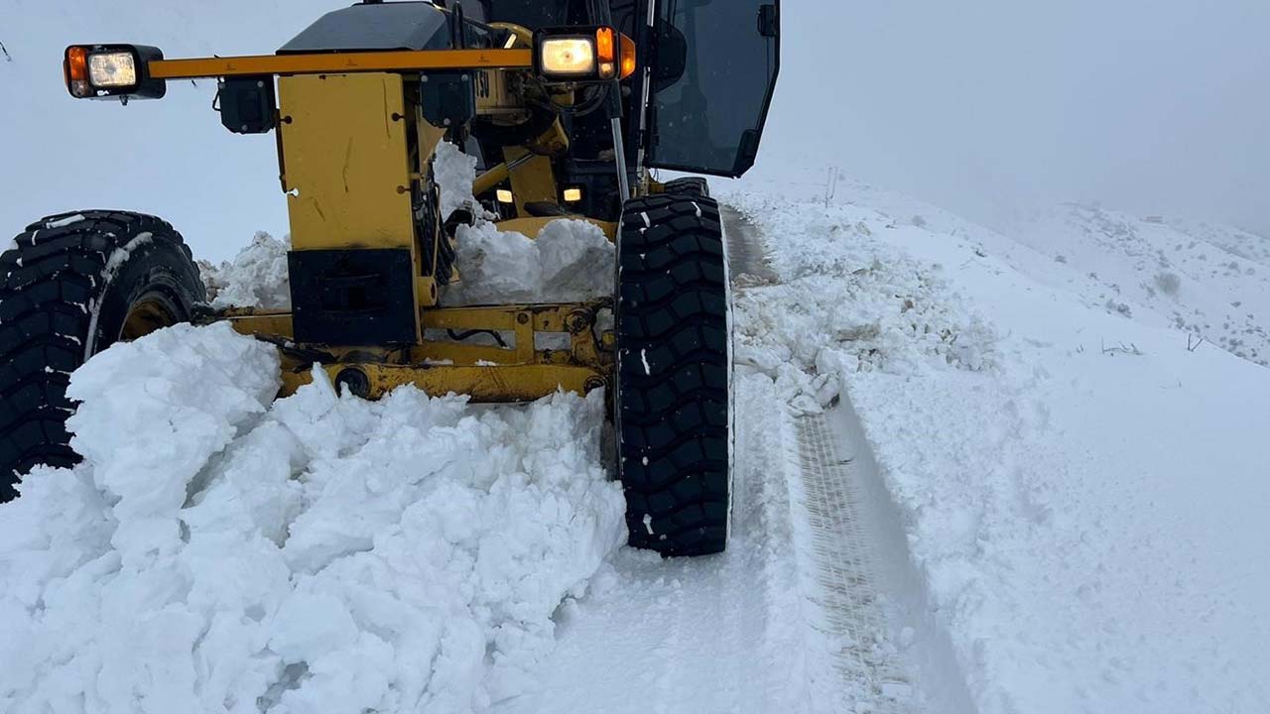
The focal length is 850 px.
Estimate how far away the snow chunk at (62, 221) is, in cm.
307.0
